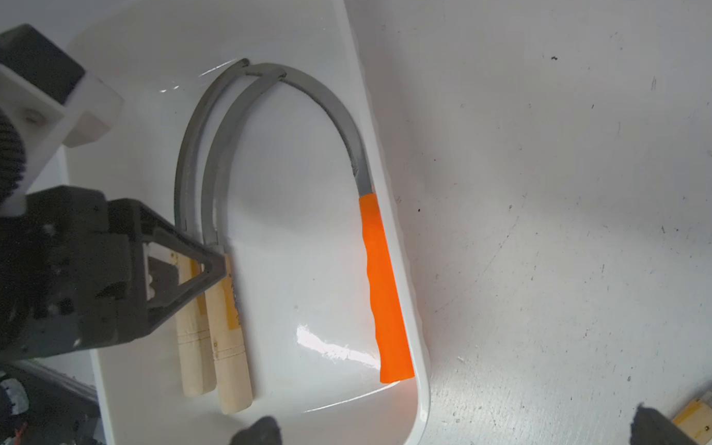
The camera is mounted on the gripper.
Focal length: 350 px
Seen from the camera, the spot at pixel <152, 422> lies at a depth of 12.0 inches.
The image puts the spot at pixel <70, 240> at a depth of 6.7 inches.
The 3D distance between the spot at pixel <664, 20> and the spot at pixel <203, 184> comes to 15.6 inches.
A string stretched from the spot at pixel <592, 62> to the spot at pixel <266, 46> would measure 10.8 inches.
